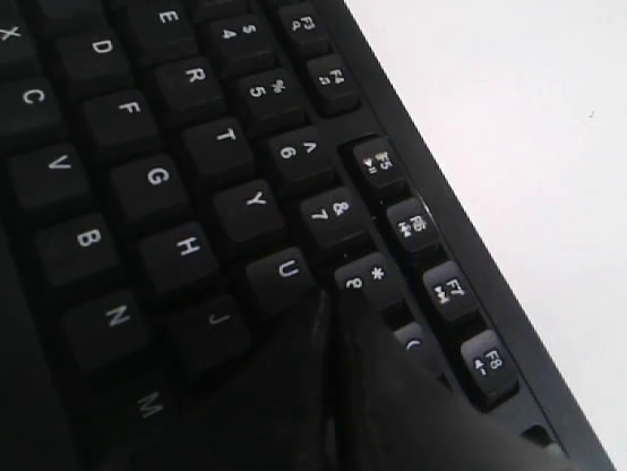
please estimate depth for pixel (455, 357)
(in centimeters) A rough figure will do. Pixel (455, 357) sits about 14 centimeters away.
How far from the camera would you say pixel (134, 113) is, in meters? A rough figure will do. Pixel (134, 113) sits about 0.14 meters away.
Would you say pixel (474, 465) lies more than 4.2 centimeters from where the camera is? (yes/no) Yes.
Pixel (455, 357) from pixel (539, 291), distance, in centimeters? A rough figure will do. Around 6 centimeters.
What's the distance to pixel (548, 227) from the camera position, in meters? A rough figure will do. 0.19 meters, roughly.
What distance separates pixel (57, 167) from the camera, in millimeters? Somewhere near 127 millimeters.
